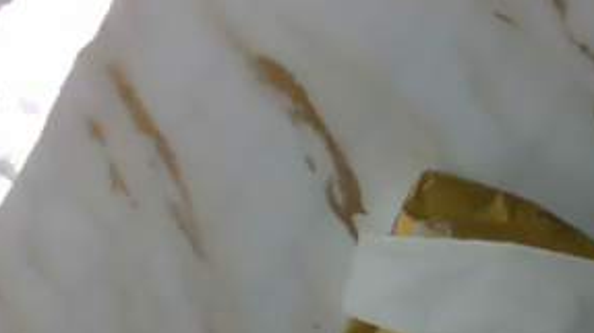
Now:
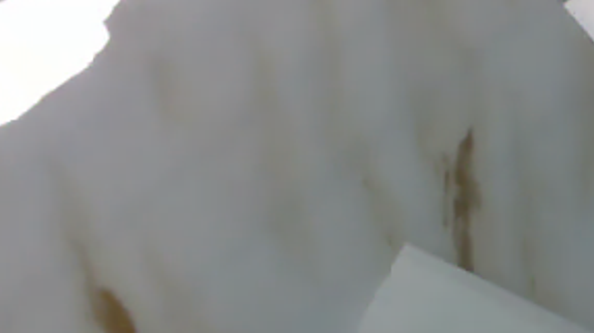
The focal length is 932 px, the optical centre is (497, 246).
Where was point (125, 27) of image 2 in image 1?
out of view
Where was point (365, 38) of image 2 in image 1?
out of view
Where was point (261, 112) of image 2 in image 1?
out of view
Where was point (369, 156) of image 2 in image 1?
out of view
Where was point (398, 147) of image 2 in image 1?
out of view
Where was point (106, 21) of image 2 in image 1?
out of view
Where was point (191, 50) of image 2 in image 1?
out of view
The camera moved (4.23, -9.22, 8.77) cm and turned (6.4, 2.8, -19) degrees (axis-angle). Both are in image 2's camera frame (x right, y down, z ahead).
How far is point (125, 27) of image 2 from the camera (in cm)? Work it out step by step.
Match in image 1: out of view, so can't triangulate
Depth ≈ 36.2 cm
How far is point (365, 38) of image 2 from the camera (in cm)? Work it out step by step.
Match in image 1: out of view, so can't triangulate
Depth ≈ 36.1 cm
